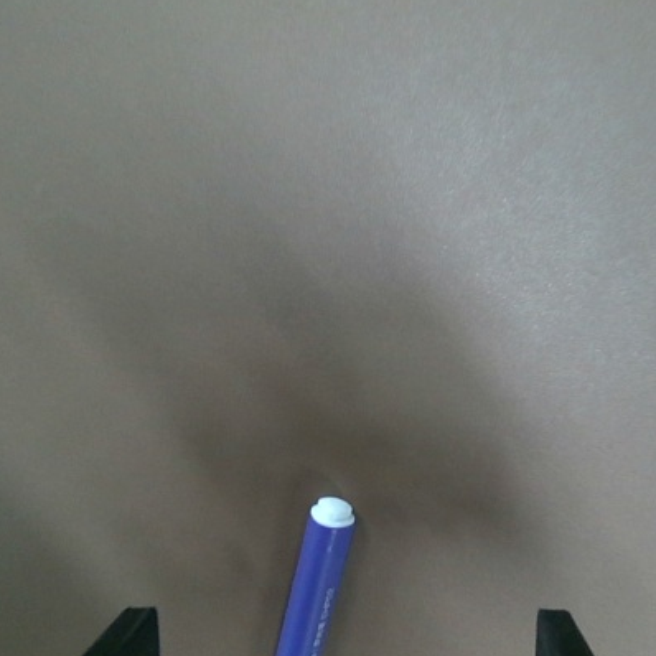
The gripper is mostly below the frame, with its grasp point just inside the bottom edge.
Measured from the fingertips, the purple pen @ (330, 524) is 0.050 m away.
